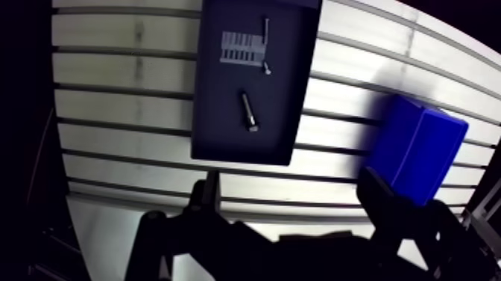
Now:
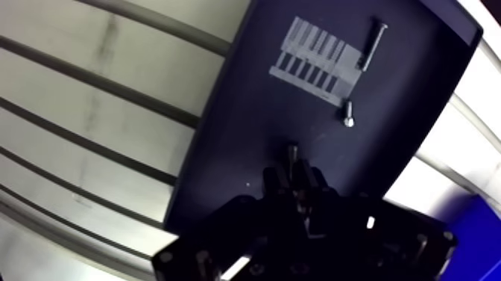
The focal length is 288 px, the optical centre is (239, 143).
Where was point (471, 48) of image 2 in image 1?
[318, 11]
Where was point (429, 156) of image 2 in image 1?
[339, 78]
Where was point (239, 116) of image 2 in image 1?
[213, 87]
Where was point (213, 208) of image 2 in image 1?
[217, 143]
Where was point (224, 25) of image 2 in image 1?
[192, 46]
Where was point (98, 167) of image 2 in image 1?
[148, 140]
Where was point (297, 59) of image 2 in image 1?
[230, 50]
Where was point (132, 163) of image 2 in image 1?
[166, 131]
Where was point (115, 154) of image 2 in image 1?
[156, 129]
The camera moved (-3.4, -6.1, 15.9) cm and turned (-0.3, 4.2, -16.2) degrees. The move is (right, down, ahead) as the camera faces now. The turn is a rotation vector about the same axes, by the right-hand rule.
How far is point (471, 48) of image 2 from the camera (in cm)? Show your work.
Match in image 1: (318, 11)
Lens distortion: too large to triangulate
Depth ≈ 12.0 cm
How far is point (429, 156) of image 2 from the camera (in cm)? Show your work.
Match in image 1: (339, 78)
Lens distortion: too large to triangulate
Depth ≈ 19.5 cm
